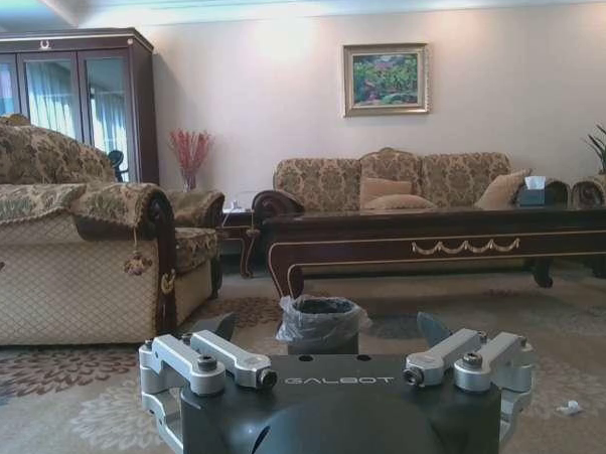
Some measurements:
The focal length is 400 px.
From the surface at (171, 99) to the surface at (296, 95) it is 1.2 m.
In camera coordinates, the surface at (306, 162) has a depth of 3.5 m.
The camera is separated from the surface at (505, 117) by 3.7 m.
The real-world distance between the surface at (91, 90) and the surface at (506, 121) is approximately 3.8 m.
In this photo, of the surface at (25, 175) and the surface at (296, 95), the more distant one is the surface at (296, 95).
